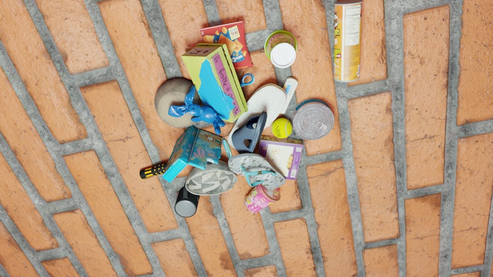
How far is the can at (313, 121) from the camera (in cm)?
113.7
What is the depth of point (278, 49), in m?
0.96
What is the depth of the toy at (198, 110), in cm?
103.7
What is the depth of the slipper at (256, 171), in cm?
112.7
